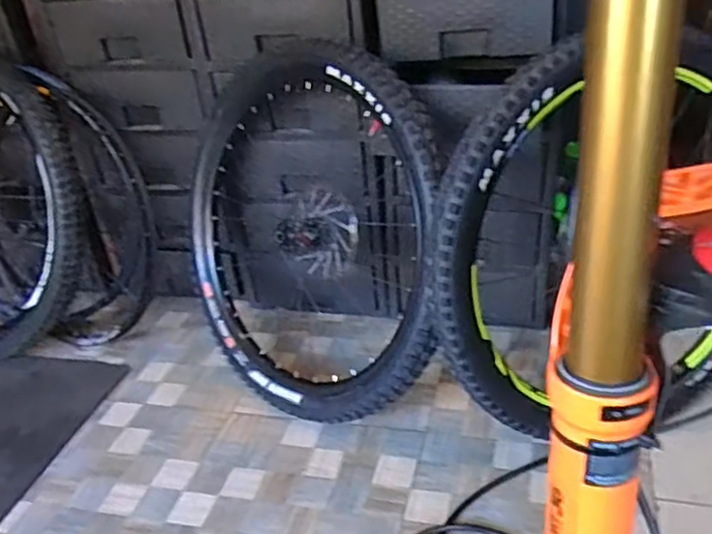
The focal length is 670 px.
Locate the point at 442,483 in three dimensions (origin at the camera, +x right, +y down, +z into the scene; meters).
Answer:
(0.148, 0.370, 1.135)

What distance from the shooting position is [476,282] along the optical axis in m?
0.99

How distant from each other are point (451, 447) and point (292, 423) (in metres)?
0.31

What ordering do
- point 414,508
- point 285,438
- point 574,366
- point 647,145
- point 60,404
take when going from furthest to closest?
point 60,404
point 285,438
point 414,508
point 574,366
point 647,145

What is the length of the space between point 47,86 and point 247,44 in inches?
17.08

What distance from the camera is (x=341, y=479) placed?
118.2 cm

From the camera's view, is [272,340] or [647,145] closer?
[647,145]

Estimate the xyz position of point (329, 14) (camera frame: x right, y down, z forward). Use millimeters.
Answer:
(-48, -471, 1250)

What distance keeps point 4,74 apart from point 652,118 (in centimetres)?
142.7

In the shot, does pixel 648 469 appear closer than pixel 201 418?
Yes

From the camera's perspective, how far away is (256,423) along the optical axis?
1.31 m

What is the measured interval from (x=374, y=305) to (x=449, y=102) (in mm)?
608

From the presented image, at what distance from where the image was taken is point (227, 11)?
4.344 ft

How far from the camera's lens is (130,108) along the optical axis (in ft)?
4.98

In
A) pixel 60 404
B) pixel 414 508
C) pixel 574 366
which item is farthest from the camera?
pixel 60 404

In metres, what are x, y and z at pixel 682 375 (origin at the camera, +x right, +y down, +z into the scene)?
(0.578, 0.193, 1.143)

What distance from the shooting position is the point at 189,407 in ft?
4.59

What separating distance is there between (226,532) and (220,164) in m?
0.71

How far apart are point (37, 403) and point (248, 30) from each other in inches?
34.56

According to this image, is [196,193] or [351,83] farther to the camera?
[196,193]

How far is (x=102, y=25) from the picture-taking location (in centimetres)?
142.0

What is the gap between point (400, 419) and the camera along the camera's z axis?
129.7 cm

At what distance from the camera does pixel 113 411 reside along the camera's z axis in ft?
4.62
